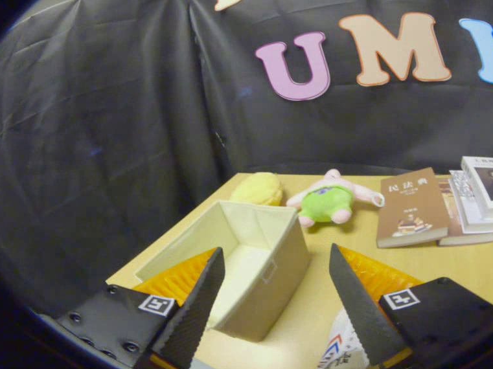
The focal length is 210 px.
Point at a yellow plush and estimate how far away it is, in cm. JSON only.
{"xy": [256, 189], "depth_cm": 62.3}
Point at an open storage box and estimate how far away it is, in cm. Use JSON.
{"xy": [247, 263], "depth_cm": 43.8}
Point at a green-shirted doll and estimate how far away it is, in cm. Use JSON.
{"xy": [334, 199], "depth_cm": 47.1}
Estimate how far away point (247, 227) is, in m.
0.434
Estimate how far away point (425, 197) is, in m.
0.421
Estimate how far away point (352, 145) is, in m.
0.821
